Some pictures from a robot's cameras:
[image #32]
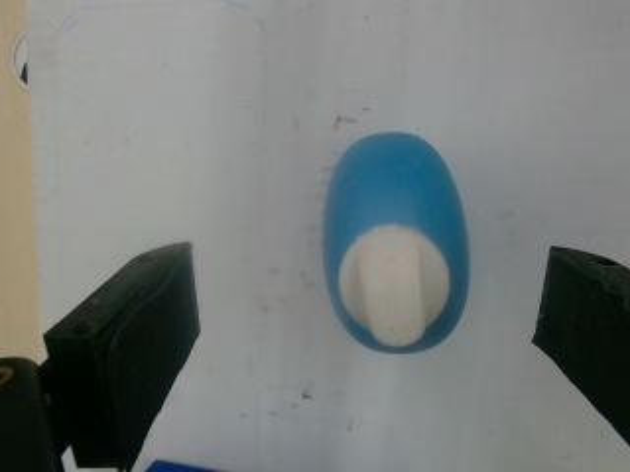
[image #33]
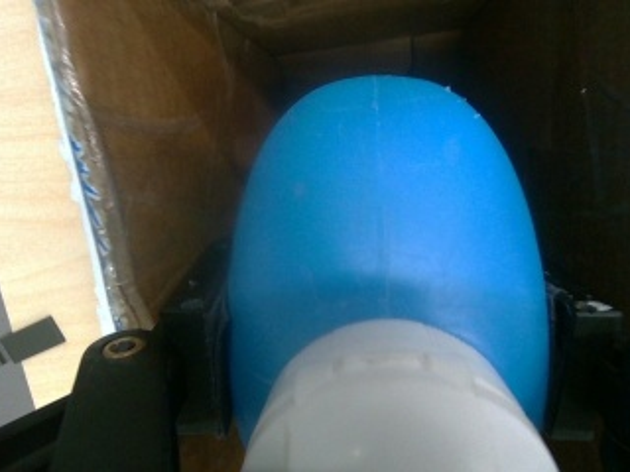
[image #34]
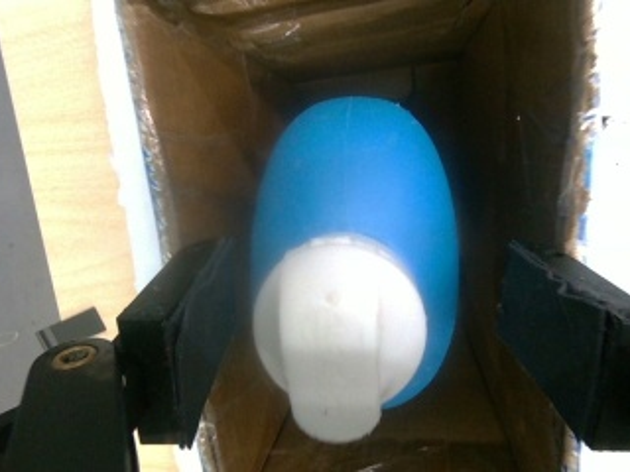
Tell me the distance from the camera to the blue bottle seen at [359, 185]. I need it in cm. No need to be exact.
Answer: 8
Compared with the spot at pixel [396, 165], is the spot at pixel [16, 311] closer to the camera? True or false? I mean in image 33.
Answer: False.
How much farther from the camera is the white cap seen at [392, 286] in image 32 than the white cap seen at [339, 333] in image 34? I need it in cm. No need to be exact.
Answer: 5
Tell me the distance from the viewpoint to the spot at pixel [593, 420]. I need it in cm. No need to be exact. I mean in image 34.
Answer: 7
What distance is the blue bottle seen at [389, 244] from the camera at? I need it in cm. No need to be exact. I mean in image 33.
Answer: 7
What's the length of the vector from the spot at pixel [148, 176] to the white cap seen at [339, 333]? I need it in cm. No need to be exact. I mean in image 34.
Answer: 7
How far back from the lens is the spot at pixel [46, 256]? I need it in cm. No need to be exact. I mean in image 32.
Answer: 37
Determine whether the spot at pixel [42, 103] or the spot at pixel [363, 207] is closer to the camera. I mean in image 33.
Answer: spot at pixel [363, 207]
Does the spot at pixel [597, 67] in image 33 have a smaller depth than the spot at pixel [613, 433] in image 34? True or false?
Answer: False.
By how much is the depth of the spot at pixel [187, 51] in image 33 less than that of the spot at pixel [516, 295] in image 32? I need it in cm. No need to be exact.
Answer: 19
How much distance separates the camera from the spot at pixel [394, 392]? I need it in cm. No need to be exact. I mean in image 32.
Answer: 32
